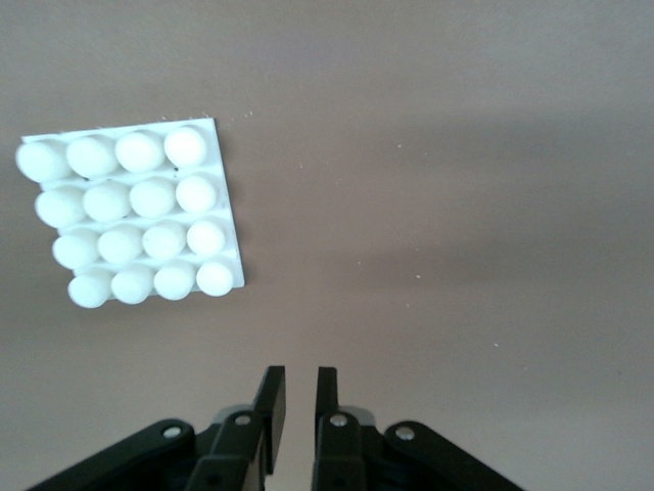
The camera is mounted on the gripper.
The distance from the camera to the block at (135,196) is 10.5 inches.
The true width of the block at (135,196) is 5.0 inches.
